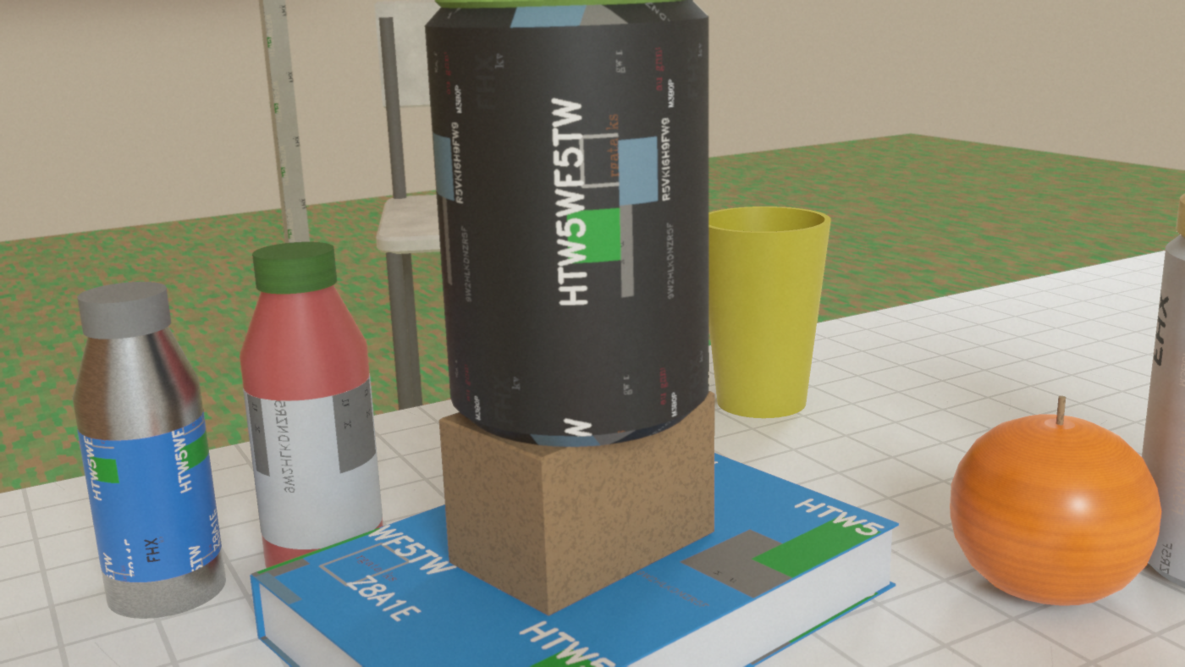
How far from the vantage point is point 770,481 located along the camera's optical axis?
18.62 inches

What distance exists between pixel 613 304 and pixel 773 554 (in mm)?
121

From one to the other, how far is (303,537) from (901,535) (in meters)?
0.24

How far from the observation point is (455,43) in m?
0.34

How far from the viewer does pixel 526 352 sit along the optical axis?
0.36 meters

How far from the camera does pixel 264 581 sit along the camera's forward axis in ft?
1.33

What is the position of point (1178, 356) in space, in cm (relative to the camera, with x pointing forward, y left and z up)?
(41.4, -20.7, -0.8)

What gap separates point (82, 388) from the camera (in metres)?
0.42

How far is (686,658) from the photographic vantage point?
37.1 cm

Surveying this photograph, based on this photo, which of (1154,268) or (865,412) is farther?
(1154,268)

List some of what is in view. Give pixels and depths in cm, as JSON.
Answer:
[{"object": "box", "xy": [574, 506], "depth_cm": 37.5}, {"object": "cup", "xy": [764, 305], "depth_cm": 58.7}]

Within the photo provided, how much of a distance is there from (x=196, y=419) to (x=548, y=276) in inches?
6.47

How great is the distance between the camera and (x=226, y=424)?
2.49 meters

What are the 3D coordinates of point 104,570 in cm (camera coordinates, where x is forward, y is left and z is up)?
(43.6, 18.1, -8.8)

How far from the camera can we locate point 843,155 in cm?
582.4

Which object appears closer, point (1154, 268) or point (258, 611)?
point (258, 611)

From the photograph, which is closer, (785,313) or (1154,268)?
(785,313)

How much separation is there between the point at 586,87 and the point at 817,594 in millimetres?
197
